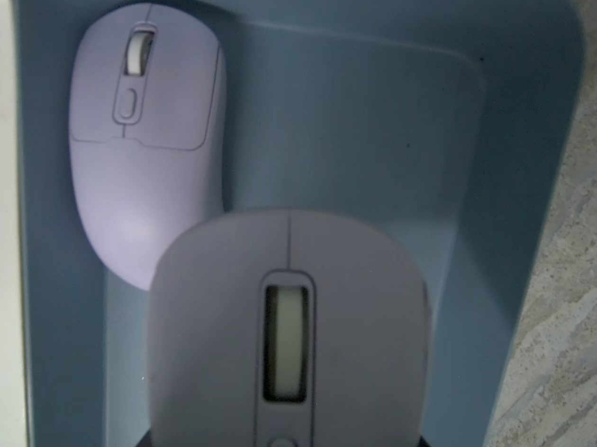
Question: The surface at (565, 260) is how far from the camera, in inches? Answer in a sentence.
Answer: The camera is separated from the surface at (565, 260) by 6.7 inches.

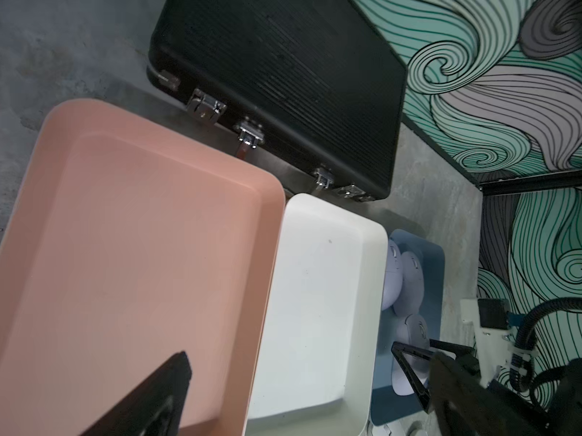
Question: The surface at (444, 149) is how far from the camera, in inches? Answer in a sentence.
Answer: The camera is separated from the surface at (444, 149) by 23.1 inches.

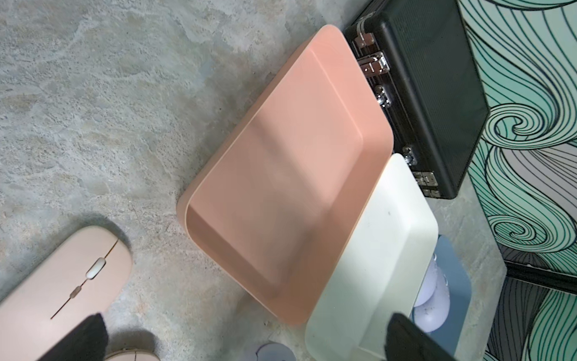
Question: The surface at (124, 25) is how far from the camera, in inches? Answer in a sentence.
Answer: The camera is separated from the surface at (124, 25) by 8.4 inches.

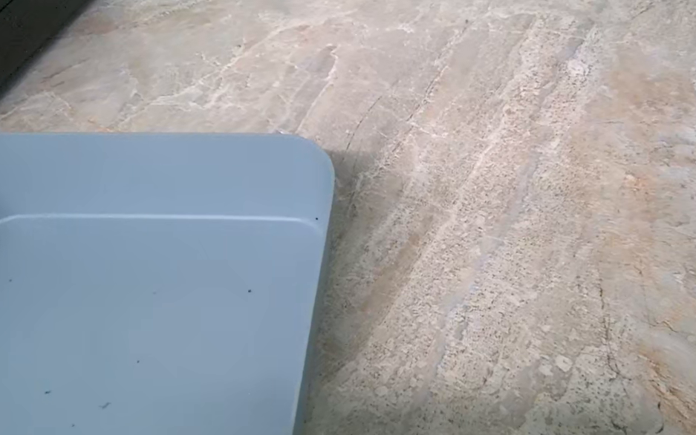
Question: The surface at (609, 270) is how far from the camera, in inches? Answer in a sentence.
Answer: The camera is separated from the surface at (609, 270) by 8.4 inches.

